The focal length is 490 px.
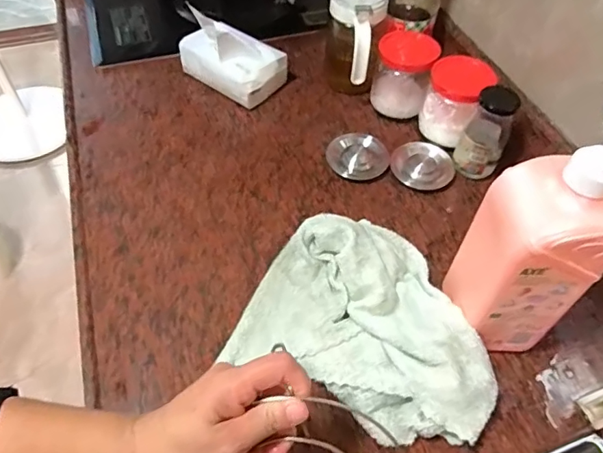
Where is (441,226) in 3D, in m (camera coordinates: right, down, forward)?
(0.175, 0.000, 0.617)

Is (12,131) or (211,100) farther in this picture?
(12,131)

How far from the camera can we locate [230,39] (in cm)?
69.4

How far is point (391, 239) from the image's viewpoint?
1.885 ft

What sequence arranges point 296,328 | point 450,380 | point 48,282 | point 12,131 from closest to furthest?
point 450,380 < point 296,328 < point 48,282 < point 12,131

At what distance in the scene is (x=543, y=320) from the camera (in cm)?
45.7

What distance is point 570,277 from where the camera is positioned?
394 millimetres

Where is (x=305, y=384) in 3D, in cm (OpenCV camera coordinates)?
(0.3, 10.8, 34.7)

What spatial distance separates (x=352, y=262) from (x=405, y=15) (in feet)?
1.352

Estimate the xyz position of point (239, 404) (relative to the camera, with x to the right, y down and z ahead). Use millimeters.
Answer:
(-40, 116, 331)

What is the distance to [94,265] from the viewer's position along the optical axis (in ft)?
1.866

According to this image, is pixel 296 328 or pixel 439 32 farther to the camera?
pixel 439 32

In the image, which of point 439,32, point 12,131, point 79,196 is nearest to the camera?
point 79,196

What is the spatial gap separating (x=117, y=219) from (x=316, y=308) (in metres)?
0.273

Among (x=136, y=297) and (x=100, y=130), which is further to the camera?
(x=100, y=130)

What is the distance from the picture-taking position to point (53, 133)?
1688 millimetres

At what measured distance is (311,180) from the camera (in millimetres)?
652

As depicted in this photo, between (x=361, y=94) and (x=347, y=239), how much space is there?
0.321 meters

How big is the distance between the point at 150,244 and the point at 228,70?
0.291 m

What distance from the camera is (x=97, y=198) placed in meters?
0.634

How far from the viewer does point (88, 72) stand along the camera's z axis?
0.774m

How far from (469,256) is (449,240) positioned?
0.141 metres

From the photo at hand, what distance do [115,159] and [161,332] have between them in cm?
27.6
